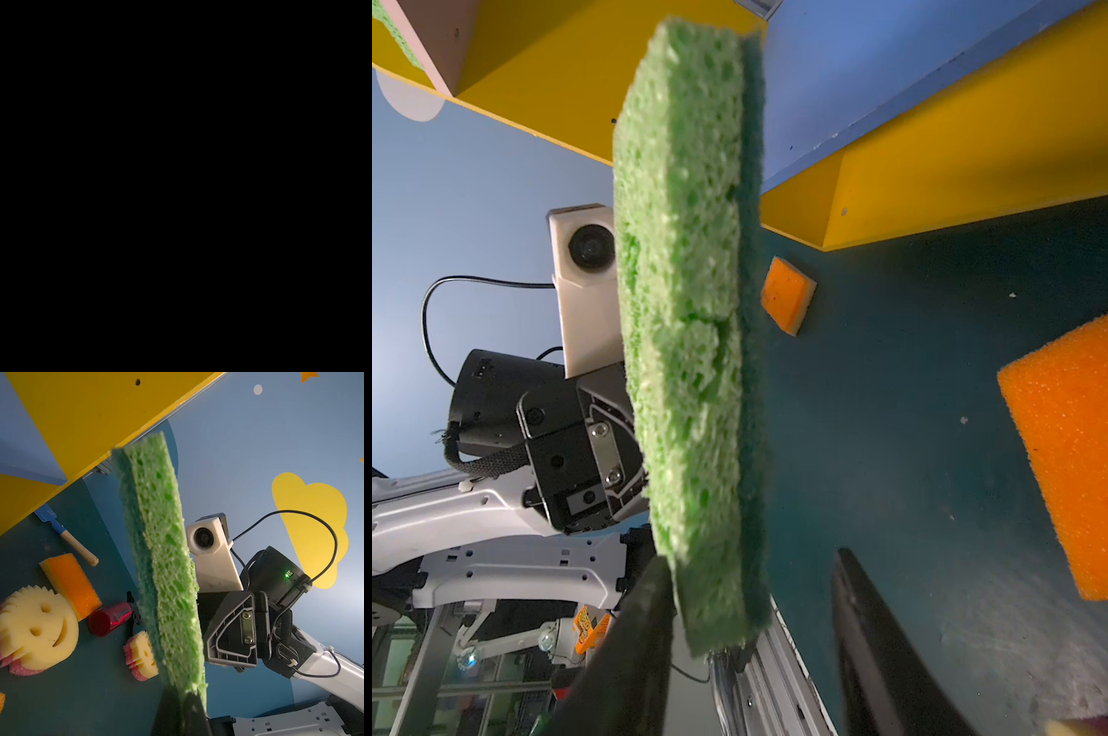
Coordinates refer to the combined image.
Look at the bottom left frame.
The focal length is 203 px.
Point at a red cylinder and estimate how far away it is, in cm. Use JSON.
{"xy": [110, 621], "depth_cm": 37.7}
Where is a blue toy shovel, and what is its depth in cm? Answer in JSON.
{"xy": [48, 518], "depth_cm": 39.8}
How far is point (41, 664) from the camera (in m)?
0.240
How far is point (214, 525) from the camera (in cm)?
19.6
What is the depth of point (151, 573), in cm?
7.3
